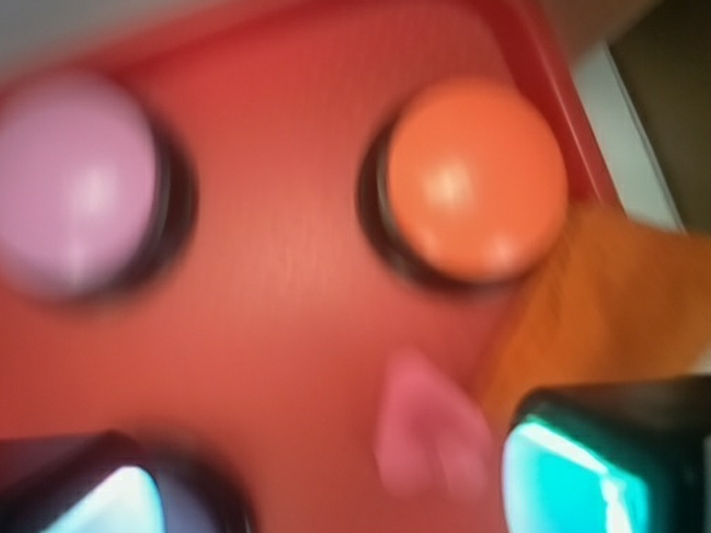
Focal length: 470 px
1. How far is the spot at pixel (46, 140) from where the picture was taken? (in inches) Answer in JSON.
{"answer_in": 6.5}
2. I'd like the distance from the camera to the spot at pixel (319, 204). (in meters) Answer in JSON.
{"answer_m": 0.212}
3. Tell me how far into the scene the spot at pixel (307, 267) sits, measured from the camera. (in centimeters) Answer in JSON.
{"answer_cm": 20.7}
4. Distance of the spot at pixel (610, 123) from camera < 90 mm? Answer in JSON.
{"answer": false}
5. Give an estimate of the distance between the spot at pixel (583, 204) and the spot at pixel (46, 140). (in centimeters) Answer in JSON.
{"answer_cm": 22.3}
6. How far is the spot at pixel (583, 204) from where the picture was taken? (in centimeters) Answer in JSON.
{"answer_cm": 21.6}
